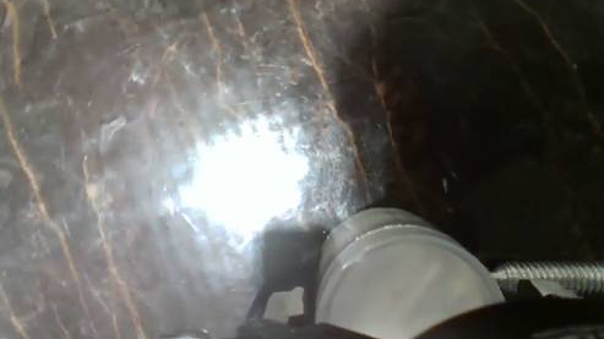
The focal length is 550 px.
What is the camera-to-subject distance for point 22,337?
0.271 m

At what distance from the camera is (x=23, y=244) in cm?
26.9

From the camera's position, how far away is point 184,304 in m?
0.269

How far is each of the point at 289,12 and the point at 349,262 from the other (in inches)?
5.10

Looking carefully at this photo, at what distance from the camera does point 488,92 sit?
0.264m

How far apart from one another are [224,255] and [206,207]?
25 millimetres

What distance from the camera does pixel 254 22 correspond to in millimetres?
264

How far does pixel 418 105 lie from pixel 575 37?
0.266 ft

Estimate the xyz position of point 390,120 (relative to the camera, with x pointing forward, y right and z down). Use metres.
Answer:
(0.265, 0.042, -0.023)

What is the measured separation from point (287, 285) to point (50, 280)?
11.4 centimetres

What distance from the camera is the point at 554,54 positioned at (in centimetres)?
26.3

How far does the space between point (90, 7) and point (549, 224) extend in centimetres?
24.2

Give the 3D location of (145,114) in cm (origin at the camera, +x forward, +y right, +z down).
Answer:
(26.6, -7.5, -2.6)

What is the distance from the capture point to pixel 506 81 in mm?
264

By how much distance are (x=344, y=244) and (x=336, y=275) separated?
2.0 centimetres

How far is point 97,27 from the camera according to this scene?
0.265 meters

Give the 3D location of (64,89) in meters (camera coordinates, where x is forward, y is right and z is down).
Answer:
(0.266, -0.113, -0.038)

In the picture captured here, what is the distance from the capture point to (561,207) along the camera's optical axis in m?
0.265
